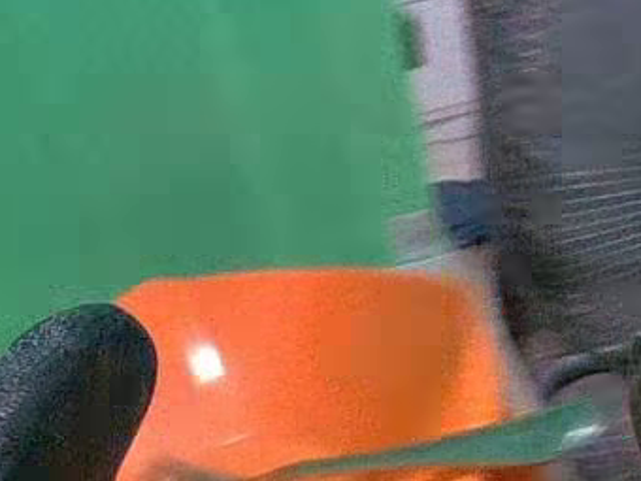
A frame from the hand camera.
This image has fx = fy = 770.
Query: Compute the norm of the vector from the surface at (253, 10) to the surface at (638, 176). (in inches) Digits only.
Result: 10.0
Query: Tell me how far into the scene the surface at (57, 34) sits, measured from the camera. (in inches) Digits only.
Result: 13.3
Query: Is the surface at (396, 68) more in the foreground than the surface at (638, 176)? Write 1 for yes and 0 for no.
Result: 1
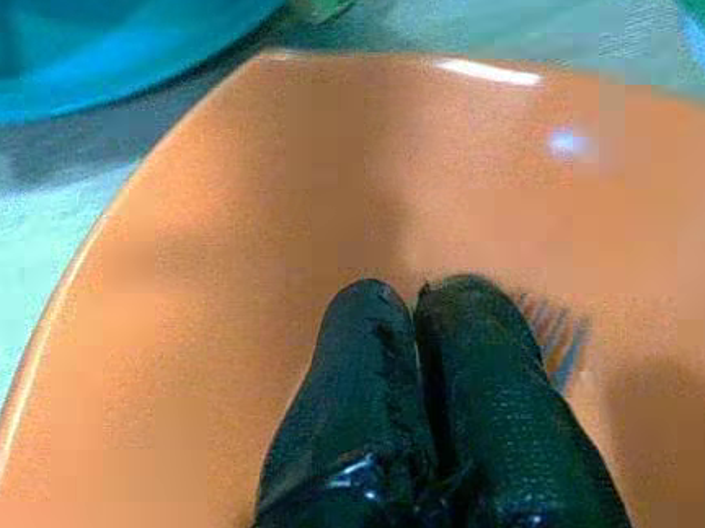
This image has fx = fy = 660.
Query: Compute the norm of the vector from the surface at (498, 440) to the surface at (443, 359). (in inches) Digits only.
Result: 0.6
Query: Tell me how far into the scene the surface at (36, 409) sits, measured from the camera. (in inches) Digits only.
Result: 5.5
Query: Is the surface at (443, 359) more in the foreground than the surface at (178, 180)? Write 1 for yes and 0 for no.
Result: 1
